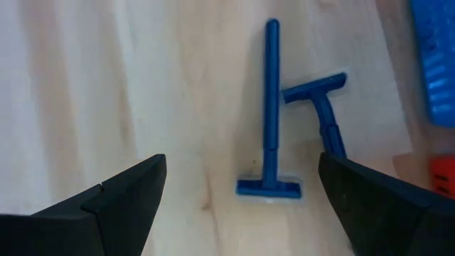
| the blue tray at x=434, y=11 position wrt fingertips | 10.2 cm right; 7.1 cm up; 4.5 cm forward |
